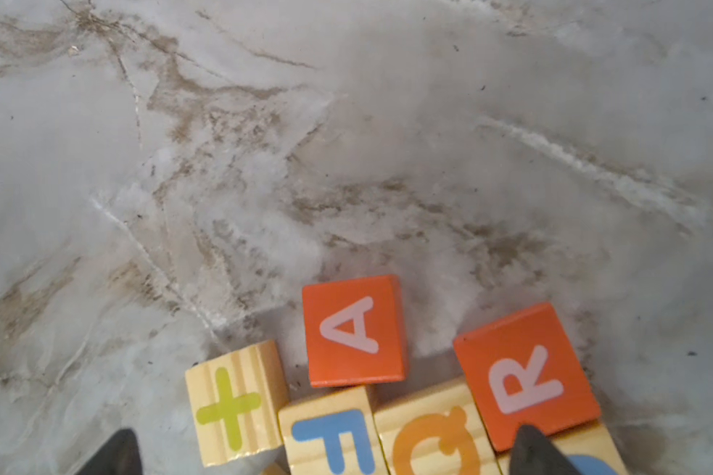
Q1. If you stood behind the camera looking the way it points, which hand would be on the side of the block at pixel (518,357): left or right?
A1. Right.

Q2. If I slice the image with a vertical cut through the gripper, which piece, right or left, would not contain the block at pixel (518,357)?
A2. Left.

